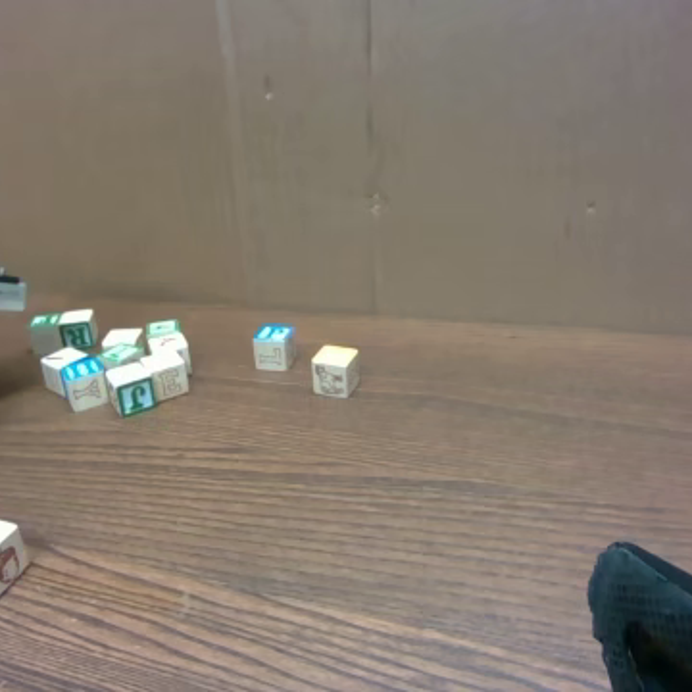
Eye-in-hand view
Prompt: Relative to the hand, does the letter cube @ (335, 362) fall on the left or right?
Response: right

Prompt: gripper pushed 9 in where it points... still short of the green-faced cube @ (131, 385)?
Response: Yes.

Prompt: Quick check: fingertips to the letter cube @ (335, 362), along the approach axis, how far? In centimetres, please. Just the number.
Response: 37.2

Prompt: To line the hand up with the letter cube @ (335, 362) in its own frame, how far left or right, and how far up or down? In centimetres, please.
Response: right 3.0; down 14.8

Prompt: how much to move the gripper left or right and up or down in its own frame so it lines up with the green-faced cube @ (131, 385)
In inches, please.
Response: left 5.2; down 6.5

